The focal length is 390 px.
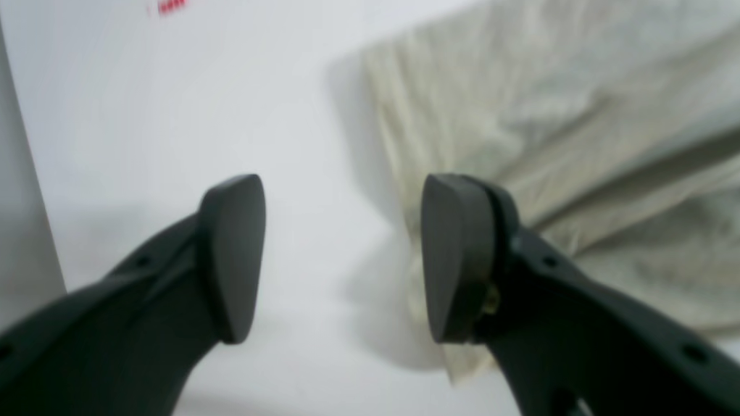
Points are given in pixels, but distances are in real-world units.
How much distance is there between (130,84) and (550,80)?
26.3 cm

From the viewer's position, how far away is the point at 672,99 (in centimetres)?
16.7

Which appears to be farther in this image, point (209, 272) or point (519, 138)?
point (519, 138)

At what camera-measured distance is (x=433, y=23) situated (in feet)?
0.640

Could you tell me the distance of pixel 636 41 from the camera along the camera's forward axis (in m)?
0.170

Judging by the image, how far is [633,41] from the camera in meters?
0.171

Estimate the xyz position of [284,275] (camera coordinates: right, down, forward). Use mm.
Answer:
(-52, 42, 237)

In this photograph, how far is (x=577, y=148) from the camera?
17.8cm

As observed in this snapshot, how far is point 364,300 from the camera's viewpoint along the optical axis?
0.219m

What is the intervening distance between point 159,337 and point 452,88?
0.166 meters

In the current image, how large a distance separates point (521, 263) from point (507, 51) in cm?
13.7

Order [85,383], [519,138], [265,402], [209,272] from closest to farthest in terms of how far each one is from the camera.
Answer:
[85,383] < [209,272] < [519,138] < [265,402]

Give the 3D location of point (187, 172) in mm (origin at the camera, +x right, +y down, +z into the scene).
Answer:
(-121, -24, 257)

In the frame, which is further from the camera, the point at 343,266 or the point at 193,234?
the point at 343,266

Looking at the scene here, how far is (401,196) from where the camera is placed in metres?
0.205

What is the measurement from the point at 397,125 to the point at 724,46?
134 mm

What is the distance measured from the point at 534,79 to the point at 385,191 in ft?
0.283

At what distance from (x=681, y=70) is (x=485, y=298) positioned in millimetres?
151

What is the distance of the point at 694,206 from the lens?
6.55 inches

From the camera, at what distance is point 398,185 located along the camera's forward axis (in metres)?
0.205

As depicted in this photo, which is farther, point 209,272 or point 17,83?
point 17,83

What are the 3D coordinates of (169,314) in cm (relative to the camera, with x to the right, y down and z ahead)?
(-4.0, 2.1, 7.5)

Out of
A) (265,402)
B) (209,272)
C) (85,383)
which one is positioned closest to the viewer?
(85,383)
